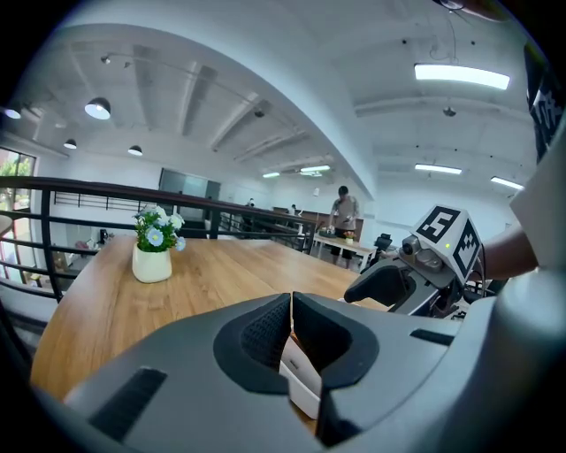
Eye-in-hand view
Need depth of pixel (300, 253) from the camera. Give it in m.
0.87 m
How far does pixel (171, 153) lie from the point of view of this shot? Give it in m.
4.05 m
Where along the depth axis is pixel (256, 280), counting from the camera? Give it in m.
0.41 m
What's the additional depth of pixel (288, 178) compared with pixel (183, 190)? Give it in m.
1.69 m
